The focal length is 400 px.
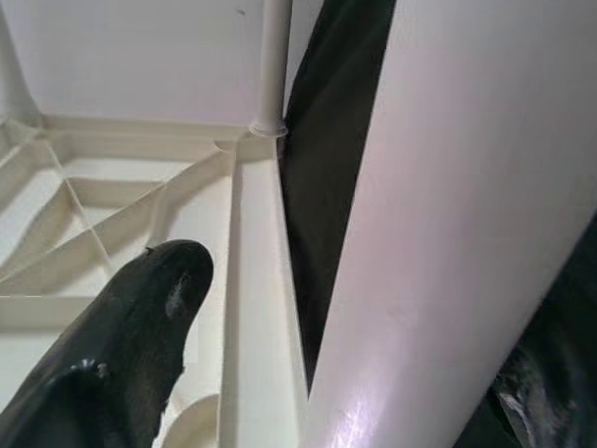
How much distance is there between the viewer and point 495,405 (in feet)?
0.239

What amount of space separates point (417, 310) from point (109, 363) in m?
0.048

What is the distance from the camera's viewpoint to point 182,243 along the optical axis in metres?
0.090

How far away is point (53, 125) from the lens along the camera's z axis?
50.6 cm

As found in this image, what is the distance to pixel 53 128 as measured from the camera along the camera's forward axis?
19.87 inches

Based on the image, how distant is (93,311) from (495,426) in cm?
7.6

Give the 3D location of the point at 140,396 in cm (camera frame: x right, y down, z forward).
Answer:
(-2.6, 2.8, 6.4)

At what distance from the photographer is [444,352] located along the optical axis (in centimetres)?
6.7

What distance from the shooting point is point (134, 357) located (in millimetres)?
63

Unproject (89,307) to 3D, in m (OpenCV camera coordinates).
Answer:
(-0.036, 0.015, 0.069)

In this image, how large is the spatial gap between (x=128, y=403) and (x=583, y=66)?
0.247ft

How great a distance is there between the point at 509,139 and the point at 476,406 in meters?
0.051

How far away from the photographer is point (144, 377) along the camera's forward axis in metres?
0.065

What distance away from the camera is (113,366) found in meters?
0.059

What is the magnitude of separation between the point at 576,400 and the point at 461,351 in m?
0.016

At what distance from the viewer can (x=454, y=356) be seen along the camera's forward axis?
2.63 inches

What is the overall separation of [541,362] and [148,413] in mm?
65

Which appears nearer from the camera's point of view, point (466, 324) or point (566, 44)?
point (566, 44)

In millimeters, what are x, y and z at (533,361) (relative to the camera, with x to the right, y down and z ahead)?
(39, 23, 66)
